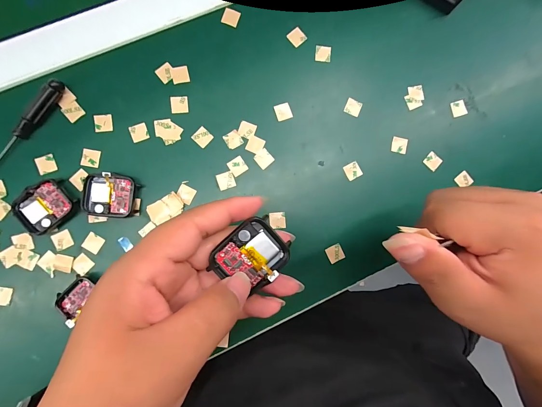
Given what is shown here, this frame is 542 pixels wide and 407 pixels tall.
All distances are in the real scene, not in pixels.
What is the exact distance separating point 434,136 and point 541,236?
0.168m

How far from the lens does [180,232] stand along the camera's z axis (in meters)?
0.143

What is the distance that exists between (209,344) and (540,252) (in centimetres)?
16.6

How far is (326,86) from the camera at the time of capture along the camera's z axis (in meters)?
0.271

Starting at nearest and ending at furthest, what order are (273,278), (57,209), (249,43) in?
(273,278) → (57,209) → (249,43)

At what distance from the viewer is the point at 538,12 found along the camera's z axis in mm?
295

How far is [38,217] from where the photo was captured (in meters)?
0.237

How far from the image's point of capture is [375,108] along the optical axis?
27.4 centimetres

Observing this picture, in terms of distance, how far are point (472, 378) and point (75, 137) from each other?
1.630 ft

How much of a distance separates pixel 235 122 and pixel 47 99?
0.534 ft

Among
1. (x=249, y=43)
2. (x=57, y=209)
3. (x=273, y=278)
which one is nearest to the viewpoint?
(x=273, y=278)

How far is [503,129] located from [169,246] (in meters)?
0.348

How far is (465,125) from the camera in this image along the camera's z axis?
0.922ft

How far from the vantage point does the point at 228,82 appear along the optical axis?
0.863ft

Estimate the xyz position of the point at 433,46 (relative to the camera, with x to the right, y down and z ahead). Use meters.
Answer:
(0.169, -0.164, 0.283)

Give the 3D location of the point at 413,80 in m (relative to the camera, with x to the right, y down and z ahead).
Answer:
(0.145, -0.126, 0.278)

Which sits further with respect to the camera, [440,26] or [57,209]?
[440,26]

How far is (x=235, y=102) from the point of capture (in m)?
0.262

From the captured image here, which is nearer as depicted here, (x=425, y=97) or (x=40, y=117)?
(x=40, y=117)

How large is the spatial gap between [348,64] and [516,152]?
20.2cm

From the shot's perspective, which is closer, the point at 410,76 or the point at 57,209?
the point at 57,209

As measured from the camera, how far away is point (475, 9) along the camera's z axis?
0.285m

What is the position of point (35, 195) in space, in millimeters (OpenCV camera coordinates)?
(-205, -7, 237)
